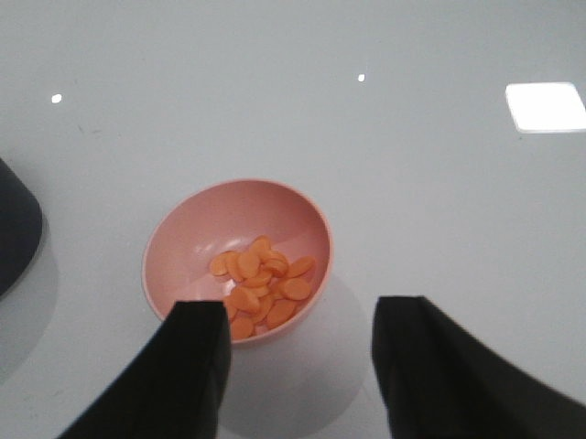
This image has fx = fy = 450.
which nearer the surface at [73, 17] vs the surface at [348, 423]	surface at [348, 423]
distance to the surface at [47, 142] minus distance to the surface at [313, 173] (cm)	7.5
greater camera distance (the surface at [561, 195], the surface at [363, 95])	surface at [363, 95]
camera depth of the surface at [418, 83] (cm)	51.4
